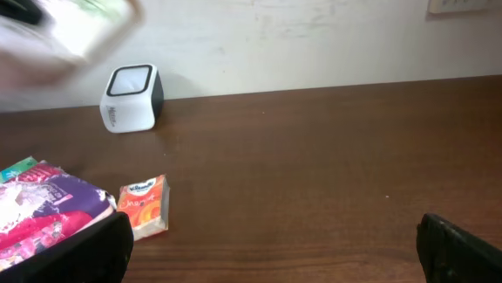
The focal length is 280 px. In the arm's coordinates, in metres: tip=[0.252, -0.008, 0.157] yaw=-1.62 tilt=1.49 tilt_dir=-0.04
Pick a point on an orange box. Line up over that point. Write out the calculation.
Orange box: pixel (145, 196)
Where the gripper would land: below the image
Offset right in the image: about -0.159 m
Offset up in the image: about 0.177 m
Image right, in the arm's axes = (cos(yaw), sin(yaw)) = (cos(-1.62), sin(-1.62)) = (-0.049, -0.999)
Image up, in the arm's axes = (-sin(yaw), cos(yaw)) = (0.999, -0.049)
Move = offset right * image right + offset up * image up = -0.159 * (-0.049, -0.999) + 0.177 * (0.999, -0.049) = (0.185, 0.150) m
New position = tip + move = (0.252, -0.008) + (0.185, 0.150) = (0.437, 0.142) m
Distance to move = sqrt(0.185^2 + 0.150^2) = 0.238 m
Lined up before the move (within 0.02 m)? 0.238 >= 0.02, so no
